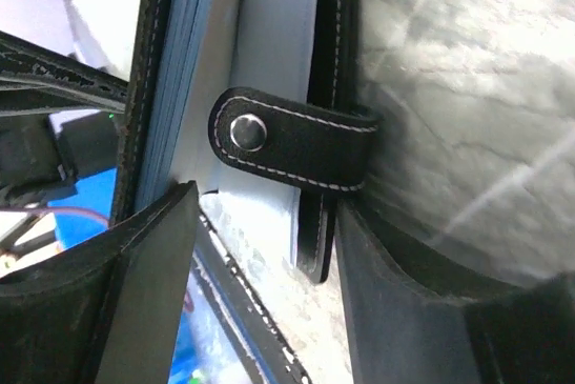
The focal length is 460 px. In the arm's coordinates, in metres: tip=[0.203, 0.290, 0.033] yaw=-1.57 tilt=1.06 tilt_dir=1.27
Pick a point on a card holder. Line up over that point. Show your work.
Card holder: at (317, 133)
Spot straight below the gripper: (264, 194)
Offset right in the picture ≈ 0.024 m
Offset up in the picture ≈ 0.037 m
Picture right, in the arm's axes = (cos(yaw), sin(yaw)) = (cos(-1.57), sin(-1.57)) = (0.001, -1.000)
Picture up, in the arm's axes = (-sin(yaw), cos(yaw)) = (1.000, 0.001)
Move = offset right × picture right + offset up × picture up = 0.024 × (0.001, -1.000) + 0.037 × (1.000, 0.001) = (0.037, -0.024) m
Goal = tip + move = (0.203, 0.290) + (0.037, -0.024) = (0.240, 0.266) m
Distance to move = √(0.037² + (-0.024)²) = 0.044 m
Lined up before the move (within 0.02 m)? 0.044 ≥ 0.02, so no
